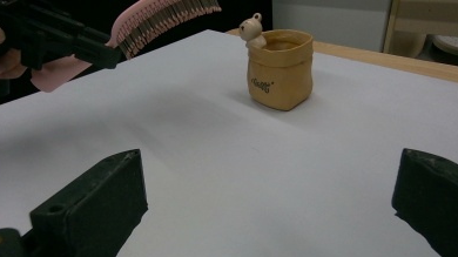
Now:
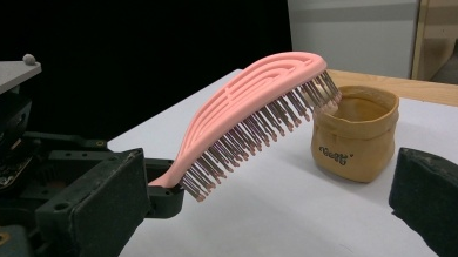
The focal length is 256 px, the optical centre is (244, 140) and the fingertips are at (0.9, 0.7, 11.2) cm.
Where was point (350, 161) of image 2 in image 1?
[272, 88]
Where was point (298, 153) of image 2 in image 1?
[241, 91]
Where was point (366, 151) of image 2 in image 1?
[284, 80]
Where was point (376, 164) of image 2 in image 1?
[293, 93]
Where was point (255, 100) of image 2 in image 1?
out of view
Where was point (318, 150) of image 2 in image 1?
[251, 83]
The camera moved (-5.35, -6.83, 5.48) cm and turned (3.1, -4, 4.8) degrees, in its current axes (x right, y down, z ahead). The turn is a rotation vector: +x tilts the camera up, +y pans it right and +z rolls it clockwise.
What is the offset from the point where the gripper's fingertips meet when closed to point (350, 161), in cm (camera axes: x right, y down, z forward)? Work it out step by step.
Same point in image 1: (272, 88)
Lens distortion: small
Without the rotation = (272, 88) rotated by (-3.1, 4, -4.8) degrees = (286, 99)
Disparity in x = 286 - 350 = -64 px
Pixels from centre = 286 - 244 = 42 px
Depth = (focal length × move right - pixels from centre × move ahead) / disparity = (256 × (-5.35) - 42 × 5.48) / (-64) = (-1369.6 - 230.16) / (-64) = -1599.76 / (-64) = 25.0 cm
Right of the camera = (x - centre x) × depth / focal length = (350 - 244) × 25.0 / 256 = 10.4 cm
Down from the camera = (y - centre y) × depth / focal length = (161 - 140) × 25.0 / 256 = 2.1 cm
Offset = (right, down, depth) - fingertips = (10.4, 2.1, 25.0) - (0.9, 0.7, 11.2) = (9.5, 1.4, 13.8) cm
Would closing now pinch that exact spot? no
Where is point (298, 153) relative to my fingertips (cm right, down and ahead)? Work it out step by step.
Same point in image 1: (241, 91)
Lens distortion: small
Without the rotation = (241, 91) rotated by (-3.1, 4, -4.8) degrees = (255, 105)
Disparity in y = 105 - 153 = -48 px
Pixels from centre = 105 - 140 = -35 px
Depth = (focal length × move down - pixels from centre × move ahead) / disparity = (256 × (-6.83) - (-35) × 5.48) / (-48) = (-1748.48 - (-191.8)) / (-48) = -1556.68 / (-48) = 32.4 cm
Right of the camera = (x - centre x) × depth / focal length = (298 - 244) × 32.4 / 256 = 6.8 cm
Down from the camera = (y - centre y) × depth / focal length = (153 - 140) × 32.4 / 256 = 1.6 cm
Offset = (right, down, depth) - fingertips = (6.8, 1.6, 32.4) - (0.9, 0.7, 11.2) = (5.9, 0.9, 21.2) cm
Would closing now pinch that exact spot? no
